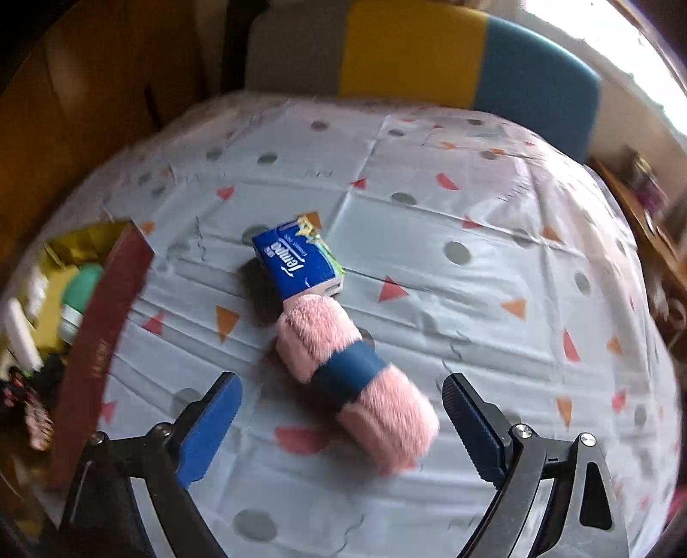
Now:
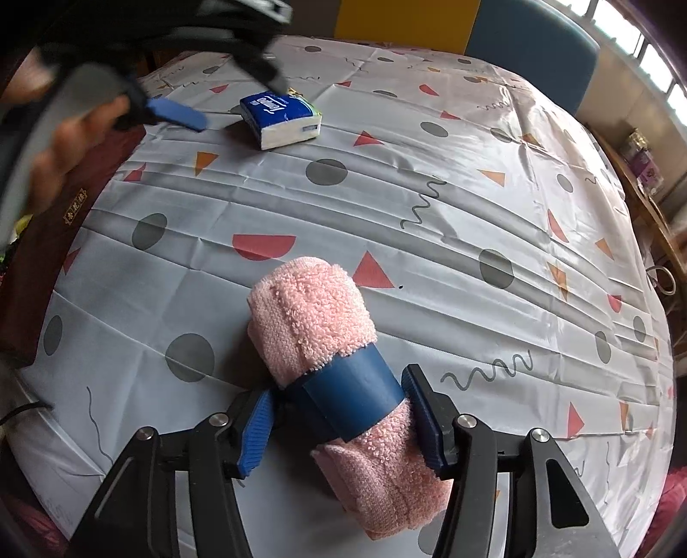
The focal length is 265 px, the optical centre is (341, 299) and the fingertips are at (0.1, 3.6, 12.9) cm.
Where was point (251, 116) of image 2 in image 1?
[268, 271]
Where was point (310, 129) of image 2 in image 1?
[332, 288]
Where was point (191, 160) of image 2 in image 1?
[212, 319]
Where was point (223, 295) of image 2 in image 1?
[275, 484]
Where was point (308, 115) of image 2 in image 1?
[330, 276]
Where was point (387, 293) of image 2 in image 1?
[411, 474]
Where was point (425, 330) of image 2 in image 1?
[440, 497]
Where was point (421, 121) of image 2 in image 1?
[443, 242]
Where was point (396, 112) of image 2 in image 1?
[418, 232]
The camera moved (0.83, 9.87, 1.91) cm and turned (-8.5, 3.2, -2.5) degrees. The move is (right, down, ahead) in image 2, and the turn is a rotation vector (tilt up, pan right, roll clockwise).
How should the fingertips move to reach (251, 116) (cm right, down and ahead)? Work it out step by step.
In image 1: (268, 271)
Lens distortion: too large to triangulate
Estimated depth ≈ 16.9 cm
Right of the camera ≈ -7.3 cm
Down from the camera ≈ -14.9 cm
Offset = (right, down, depth) - fingertips = (-7.3, -14.9, 16.9) - (0.1, 3.6, 12.9) = (-7.4, -18.5, 4.0) cm
Between the fingers? no
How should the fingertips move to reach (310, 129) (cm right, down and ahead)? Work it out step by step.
In image 1: (332, 288)
Lens distortion: too large to triangulate
Estimated depth ≈ 18.2 cm
Right of the camera ≈ -2.5 cm
Down from the camera ≈ -13.8 cm
Offset = (right, down, depth) - fingertips = (-2.5, -13.8, 18.2) - (0.1, 3.6, 12.9) = (-2.6, -17.4, 5.3) cm
Between the fingers? no
